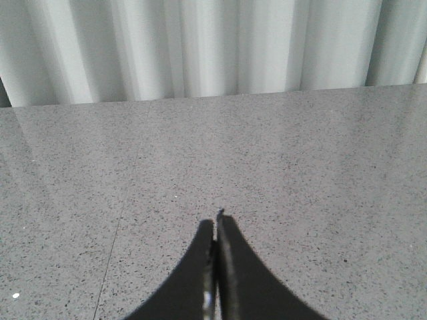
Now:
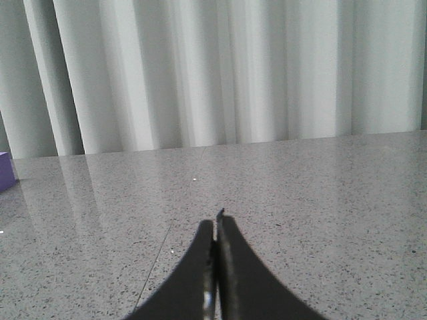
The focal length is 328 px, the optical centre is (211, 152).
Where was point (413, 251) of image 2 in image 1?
[345, 260]
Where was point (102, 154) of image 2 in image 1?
[32, 107]
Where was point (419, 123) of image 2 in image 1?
[365, 79]
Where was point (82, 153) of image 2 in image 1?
[8, 106]
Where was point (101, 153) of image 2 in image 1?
[31, 105]
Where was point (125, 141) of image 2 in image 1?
[58, 91]
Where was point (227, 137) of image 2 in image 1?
[174, 89]
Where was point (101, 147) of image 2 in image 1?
[31, 98]
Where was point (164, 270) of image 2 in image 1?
[114, 292]
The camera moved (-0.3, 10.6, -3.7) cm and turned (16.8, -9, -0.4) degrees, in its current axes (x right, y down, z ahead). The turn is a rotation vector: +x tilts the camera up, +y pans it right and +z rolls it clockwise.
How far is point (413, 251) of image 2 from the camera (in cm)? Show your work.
Match in image 1: (345, 260)
Lens distortion: small
With the camera's turn undone = (345, 260) rotated by (-16.8, 9, 0.4) degrees = (439, 401)
Parallax in y = 401 - 251 = 150 px
Pixels from centre = 401 - 152 = 249 px
Depth = (focal length * move down - pixels from centre * move ahead) / parallax = (328 * 10.6 - 249 * (-3.7)) / 150 = (3476.8 - (-921.3)) / 150 = 4398.1 / 150 = 29.3 cm
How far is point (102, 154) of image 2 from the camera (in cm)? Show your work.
Match in image 1: (32, 107)
Lens distortion: small
With the camera's turn undone = (32, 107) rotated by (-16.8, 9, 0.4) degrees = (94, 203)
Parallax in y = 203 - 154 = 49 px
Pixels from centre = 203 - 152 = 51 px
Depth = (focal length * move down - pixels from centre * move ahead) / parallax = (328 * 10.6 - 51 * (-3.7)) / 49 = (3476.8 - (-188.7)) / 49 = 3665.5 / 49 = 74.8 cm
